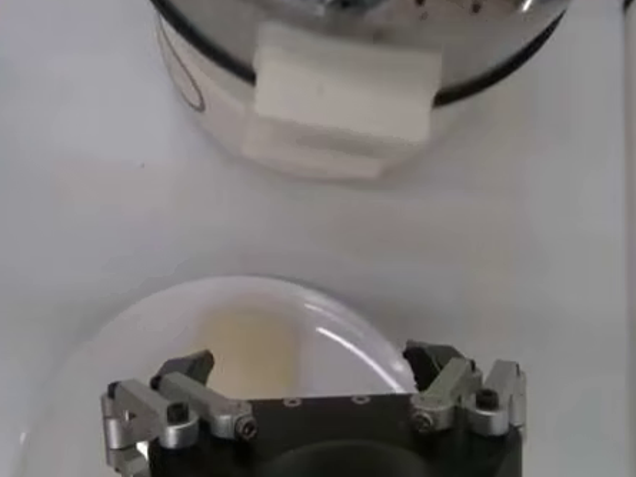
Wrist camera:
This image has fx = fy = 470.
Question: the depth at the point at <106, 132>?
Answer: approximately 39.1 cm

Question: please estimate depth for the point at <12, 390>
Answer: approximately 33.5 cm

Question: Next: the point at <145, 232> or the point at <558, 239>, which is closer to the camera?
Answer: the point at <145, 232>

